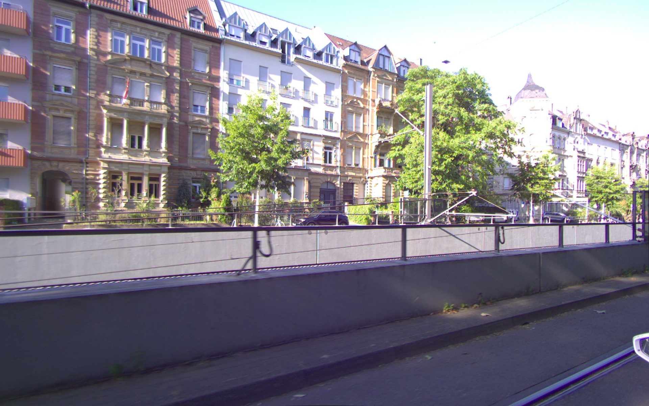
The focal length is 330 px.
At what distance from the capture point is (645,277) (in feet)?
22.6

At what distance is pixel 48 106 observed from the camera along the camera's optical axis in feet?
75.6

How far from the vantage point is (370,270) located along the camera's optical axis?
45.8 ft

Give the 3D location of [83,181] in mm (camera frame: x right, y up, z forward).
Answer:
(-17630, 1655, 24136)

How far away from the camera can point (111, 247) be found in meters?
9.24

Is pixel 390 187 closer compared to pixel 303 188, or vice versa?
pixel 303 188

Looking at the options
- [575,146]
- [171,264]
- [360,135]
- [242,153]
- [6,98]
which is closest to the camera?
[171,264]

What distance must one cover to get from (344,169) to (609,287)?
30408mm

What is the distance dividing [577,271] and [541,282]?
4.32 feet

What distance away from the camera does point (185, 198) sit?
26.1m

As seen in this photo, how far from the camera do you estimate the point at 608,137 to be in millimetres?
69116

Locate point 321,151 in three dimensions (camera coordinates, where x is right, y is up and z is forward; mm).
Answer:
(-515, 5358, 34334)

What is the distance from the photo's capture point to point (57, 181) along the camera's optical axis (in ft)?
99.0

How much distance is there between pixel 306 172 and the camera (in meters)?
33.4

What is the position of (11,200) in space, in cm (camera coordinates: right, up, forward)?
(-1869, 28, 1971)

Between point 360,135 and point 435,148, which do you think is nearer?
point 435,148

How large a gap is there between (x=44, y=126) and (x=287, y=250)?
73.2ft

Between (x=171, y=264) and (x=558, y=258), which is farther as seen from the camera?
(x=171, y=264)

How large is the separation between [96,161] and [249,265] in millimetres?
19975

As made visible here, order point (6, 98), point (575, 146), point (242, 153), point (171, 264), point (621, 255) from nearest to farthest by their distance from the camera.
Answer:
point (621, 255), point (171, 264), point (242, 153), point (6, 98), point (575, 146)

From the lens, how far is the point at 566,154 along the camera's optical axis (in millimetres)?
60396

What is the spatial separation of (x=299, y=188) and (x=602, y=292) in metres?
26.7

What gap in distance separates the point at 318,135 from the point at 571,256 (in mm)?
29416
